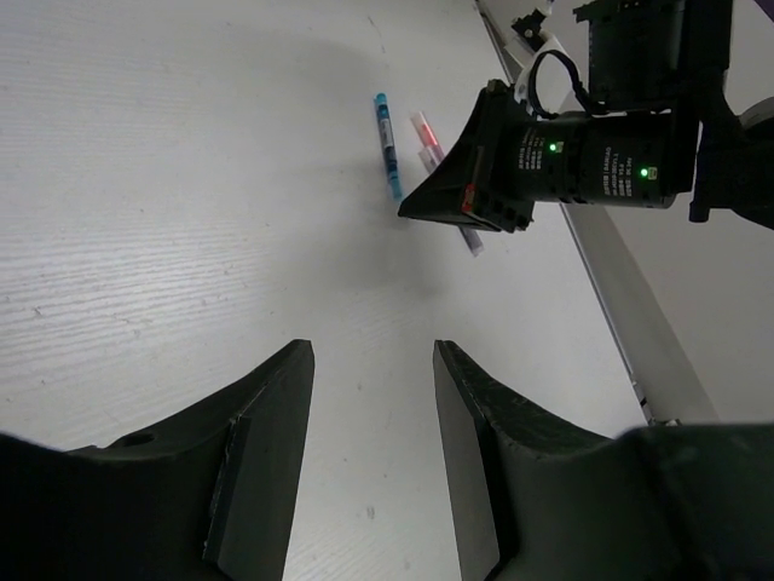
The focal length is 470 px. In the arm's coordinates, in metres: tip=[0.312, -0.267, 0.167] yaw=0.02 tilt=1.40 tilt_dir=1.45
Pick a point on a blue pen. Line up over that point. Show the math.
Blue pen: at (382, 114)
Where the gripper would land: (195, 425)
Gap right in the image ~ 0.117 m
Gap up in the image ~ 0.302 m
Image right, in the arm's axes = (cos(yaw), sin(yaw)) = (cos(0.02), sin(0.02)) = (1.000, 0.020)
Image up, in the arm's axes = (-sin(yaw), cos(yaw)) = (-0.020, 1.000)
Move = gap right * image right + gap up * image up = 0.117 * (1.000, 0.020) + 0.302 * (-0.020, 1.000) = (0.111, 0.304) m
Goal = tip + move = (0.312, -0.267) + (0.111, 0.304) = (0.423, 0.037) m
Distance to move = sqrt(0.111**2 + 0.304**2) = 0.324 m
Lined up to begin with (within 0.02 m)? 0.324 >= 0.02, so no
